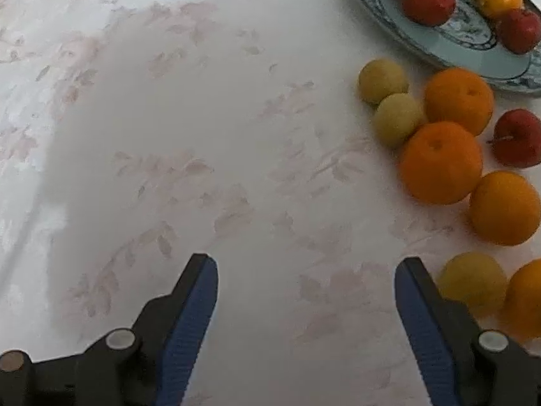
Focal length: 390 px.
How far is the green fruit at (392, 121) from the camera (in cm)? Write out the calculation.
Physical size ≈ 2.5 cm
Opposite edges: (377, 137), (415, 99)
Size in the image = √((415 - 377)² + (137 - 99)²) = 54 px
Depth = focal length · physical size / size in the image = 390 · 2.5 / 54 = 18.1 cm
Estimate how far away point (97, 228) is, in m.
0.134
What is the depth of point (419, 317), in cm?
9.2
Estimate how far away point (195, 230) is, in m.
0.142
